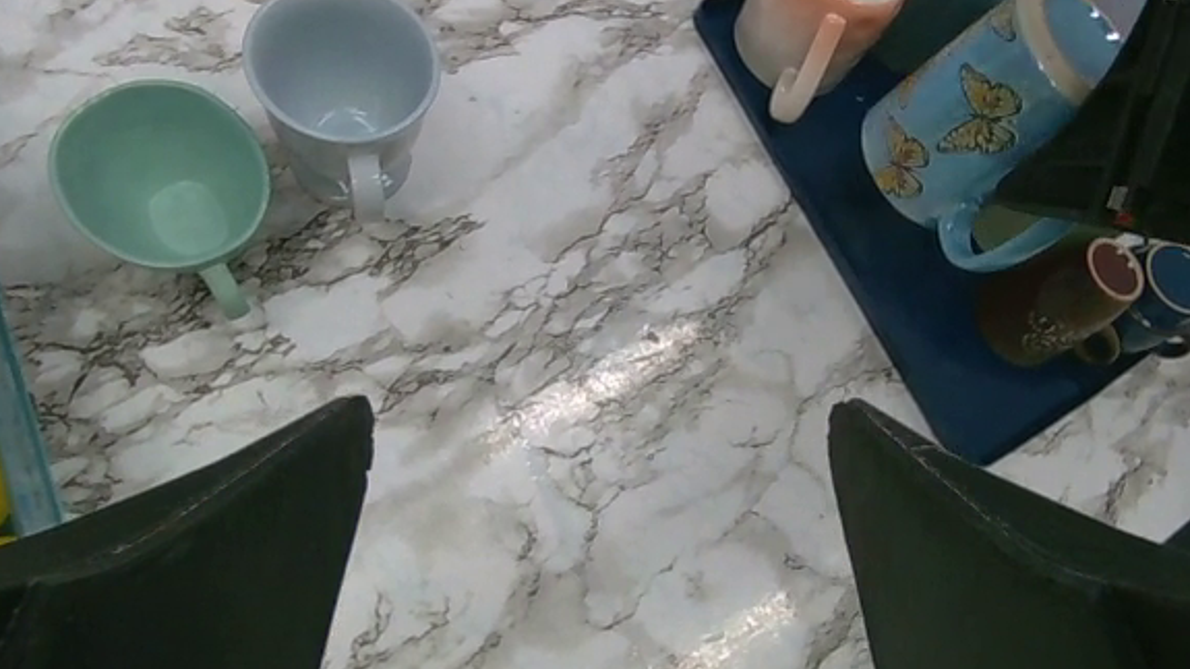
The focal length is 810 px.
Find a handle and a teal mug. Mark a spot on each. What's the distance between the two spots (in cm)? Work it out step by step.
Handle: at (795, 88), depth ≈ 50.6 cm
Teal mug: at (156, 168), depth ≈ 40.5 cm
Difference across the image ≈ 34.9 cm
Depth difference = 50.6 - 40.5 = 10.1 cm
Total distance = sqrt(difference across the image^2 + depth difference^2) = sqrt(34.9^2 + 10.1^2) = 36.3 cm
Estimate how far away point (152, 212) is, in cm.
40.9
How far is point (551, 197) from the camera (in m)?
0.48
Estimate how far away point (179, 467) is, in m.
0.38
